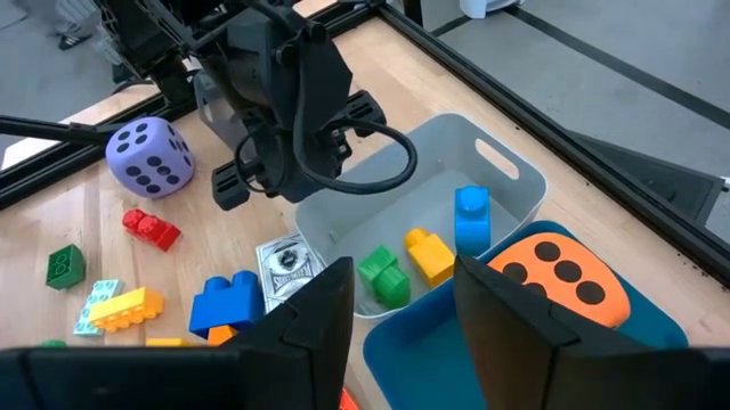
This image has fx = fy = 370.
Relative to the gripper, how far over to the left or right is the orange black-dotted die @ column 560, row 273? (in cm) Positive means left.
-12.3
Moving forward 20 cm along where it's aimed, does the hand stay short of the orange black-dotted die @ column 560, row 273? Yes or no?
no
